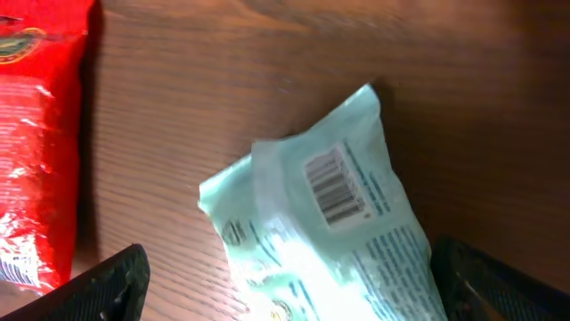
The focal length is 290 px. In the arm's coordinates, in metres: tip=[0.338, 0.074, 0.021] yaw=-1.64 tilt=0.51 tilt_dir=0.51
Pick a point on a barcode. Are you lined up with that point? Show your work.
Barcode: pixel (16, 266)
Where the gripper would land: (304, 239)
Error right in the image ~ -0.139 m
Error up in the image ~ -0.019 m
Image right, in the arm's axes = (cos(yaw), sin(yaw)) = (cos(-1.64), sin(-1.64)) = (-0.069, -0.998)
Image up, in the arm's axes = (-sin(yaw), cos(yaw)) = (0.998, -0.069)
Move = error right * image right + error up * image up = -0.139 * (-0.069, -0.998) + (-0.019) * (0.998, -0.069) = (-0.009, 0.140) m
Goal = tip + move = (0.338, 0.074) + (-0.009, 0.140) = (0.329, 0.214) m
Distance to move = sqrt((-0.009)**2 + 0.140**2) = 0.140 m
Lined up (within 0.02 m)? 0.140 >= 0.02, so no
